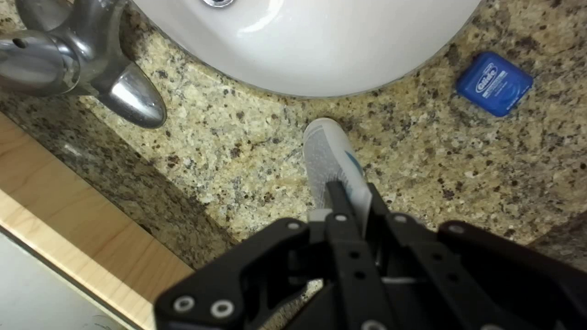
If the robot was trying to centre the faucet, did its aim overshoot to the right? Answer: Yes.
If the two vertical halves of the frame changed places, would the faucet be found to the right of the centre line? Answer: Yes.
